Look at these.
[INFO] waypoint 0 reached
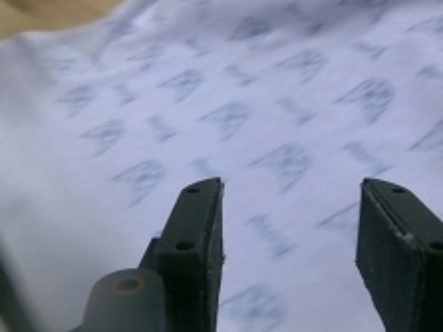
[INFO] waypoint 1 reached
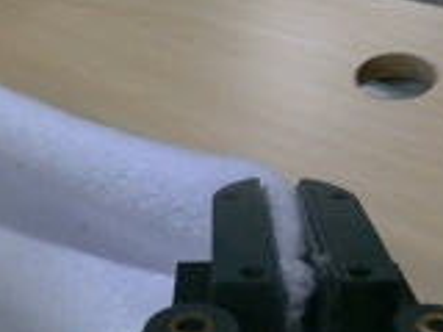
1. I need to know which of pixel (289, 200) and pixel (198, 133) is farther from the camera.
I think pixel (198, 133).
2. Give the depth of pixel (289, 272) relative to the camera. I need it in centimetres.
Its depth is about 8.8cm.
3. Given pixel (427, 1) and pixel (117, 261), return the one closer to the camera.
Should be pixel (117, 261).
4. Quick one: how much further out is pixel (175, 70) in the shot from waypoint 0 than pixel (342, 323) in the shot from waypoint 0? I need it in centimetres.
Estimated 14.4cm.
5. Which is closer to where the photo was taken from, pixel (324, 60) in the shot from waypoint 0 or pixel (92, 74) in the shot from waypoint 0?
The closer one is pixel (324, 60) in the shot from waypoint 0.
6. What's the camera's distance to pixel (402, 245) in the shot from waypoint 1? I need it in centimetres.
Roughly 27.8cm.
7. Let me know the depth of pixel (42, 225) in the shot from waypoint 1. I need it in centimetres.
Estimated at 16.2cm.
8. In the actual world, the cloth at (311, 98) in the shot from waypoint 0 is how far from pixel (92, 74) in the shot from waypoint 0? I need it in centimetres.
The distance is about 17.4cm.
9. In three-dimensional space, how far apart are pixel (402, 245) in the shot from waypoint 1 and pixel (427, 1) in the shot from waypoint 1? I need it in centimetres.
Around 151.6cm, point to point.
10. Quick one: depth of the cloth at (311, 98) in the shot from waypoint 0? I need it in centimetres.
The cloth at (311, 98) in the shot from waypoint 0 sits about 25.0cm away.
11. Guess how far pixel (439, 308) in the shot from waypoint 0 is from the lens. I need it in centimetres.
It's 6.9cm away.
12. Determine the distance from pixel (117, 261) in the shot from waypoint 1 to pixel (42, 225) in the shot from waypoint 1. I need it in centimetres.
Roughly 2.7cm in a straight line.
